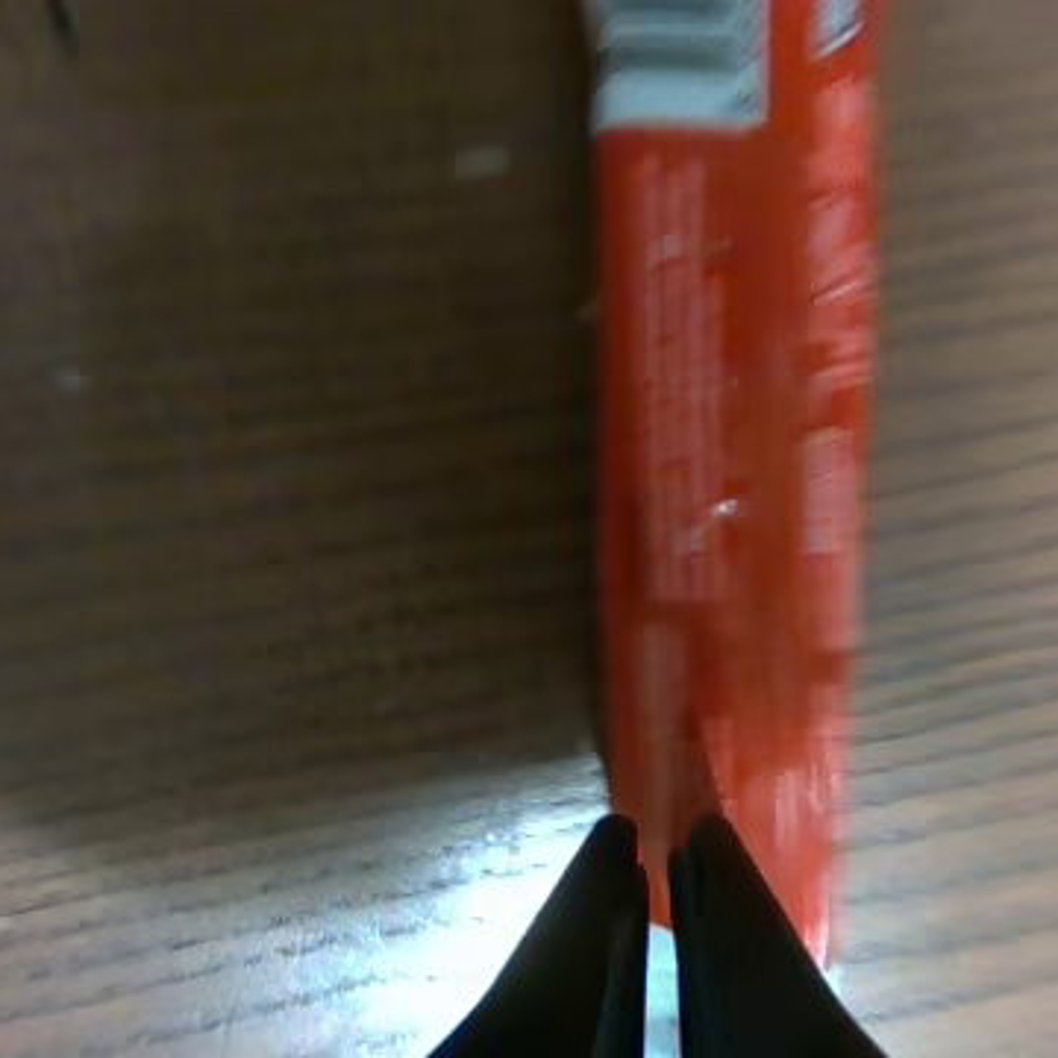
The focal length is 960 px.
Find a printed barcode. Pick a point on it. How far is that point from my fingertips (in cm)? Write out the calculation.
Where the fingertips would meet: pixel (639, 868), depth ~ 9.5 cm
Printed barcode: pixel (680, 45), depth ~ 9.0 cm
Ahead = object depth - fingertip depth = 9.0 - 9.5 = -0.5 cm
Right of the fingertips ~ 0.4 cm
Down from the fingertips ~ -8.0 cm
Distance = sqrt(ahead**2 + right**2 + down**2) = sqrt((-0.5)**2 + 0.4**2 + (-8.0)**2) = 8.0 cm
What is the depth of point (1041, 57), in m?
0.102
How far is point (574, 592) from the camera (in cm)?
10.4
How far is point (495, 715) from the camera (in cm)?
10.6
